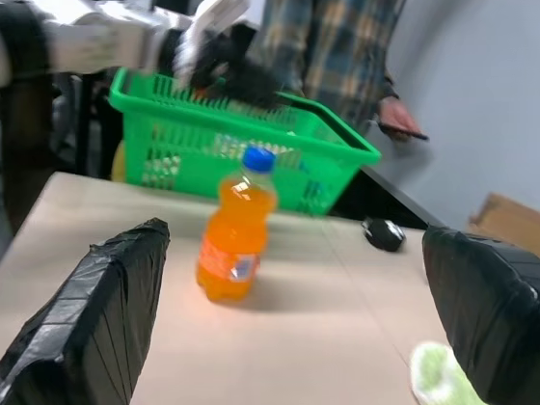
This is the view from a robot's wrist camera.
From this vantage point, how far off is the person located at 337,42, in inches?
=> The person located at 337,42 sits about 35.8 in away.
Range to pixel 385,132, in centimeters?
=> Approximately 104.4 cm.
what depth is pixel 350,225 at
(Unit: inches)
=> Depth: 24.9 in.
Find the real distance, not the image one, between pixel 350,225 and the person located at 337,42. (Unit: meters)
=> Around 0.503 m.
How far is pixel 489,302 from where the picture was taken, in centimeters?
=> Its depth is about 7.3 cm.
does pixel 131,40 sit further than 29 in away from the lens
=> no
